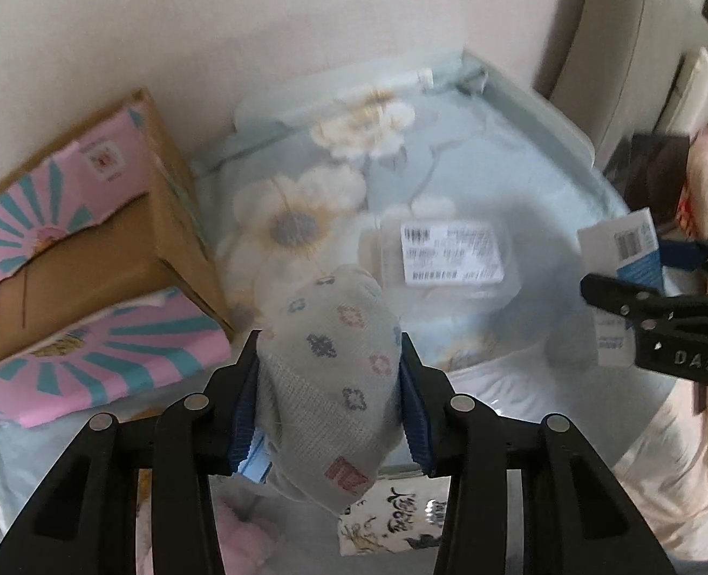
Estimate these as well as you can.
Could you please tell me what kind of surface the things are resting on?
A pale blue floral-patterned surface.
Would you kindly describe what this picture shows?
Black gripper jaws hold a pale, patterned piece of fabric above a flower-printed surface, with a pink and teal decorated cardboard box on the left, a clear container with a white label, and another black gripper holding a small white and blue box on the right.
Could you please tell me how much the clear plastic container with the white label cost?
I can't tell its price from the photo.
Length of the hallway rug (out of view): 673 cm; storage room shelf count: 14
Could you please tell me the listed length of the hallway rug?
The hallway rug is listed as 673 cm long.
Work out which of the labelled packet at (449, 251) and point (392, 178) is closer to the camera. Answer in a sentence.
When the labelled packet at (449, 251) and point (392, 178) are compared by distance to the camera, the closer is the labelled packet at (449, 251).
